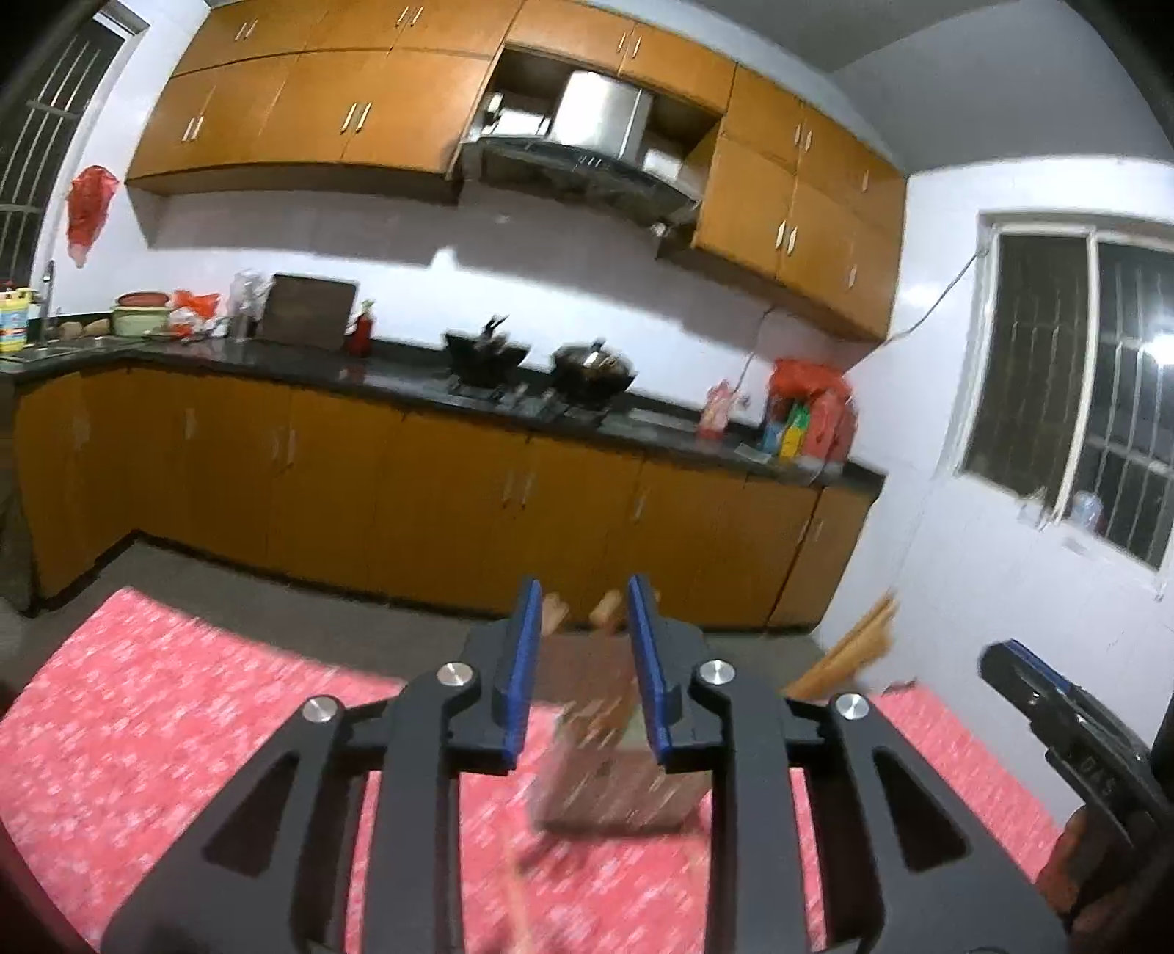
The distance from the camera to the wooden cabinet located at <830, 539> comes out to 1715 mm.
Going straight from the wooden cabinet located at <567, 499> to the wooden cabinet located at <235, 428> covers 1107 mm.
